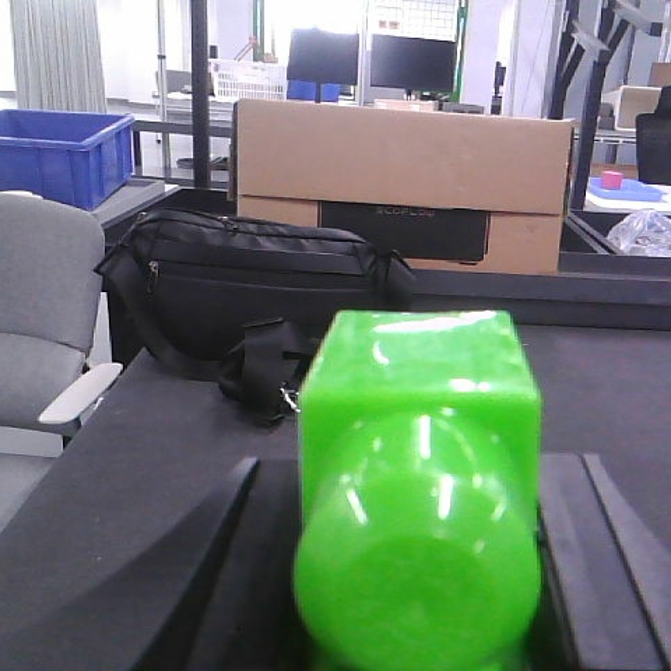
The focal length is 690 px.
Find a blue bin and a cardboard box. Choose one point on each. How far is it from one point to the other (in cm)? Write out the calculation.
Blue bin: pixel (67, 157), depth ≈ 142.5 cm
Cardboard box: pixel (462, 192), depth ≈ 94.6 cm
Offset in the image plane ≈ 78.5 cm
Depth offset = 142.5 - 94.6 = 47.9 cm
Distance = √(offset in the image plane² + depth offset²) = √(78.5² + 47.9²) = 92.0 cm
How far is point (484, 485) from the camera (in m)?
0.078
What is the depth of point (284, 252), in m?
0.805
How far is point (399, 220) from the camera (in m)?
0.952
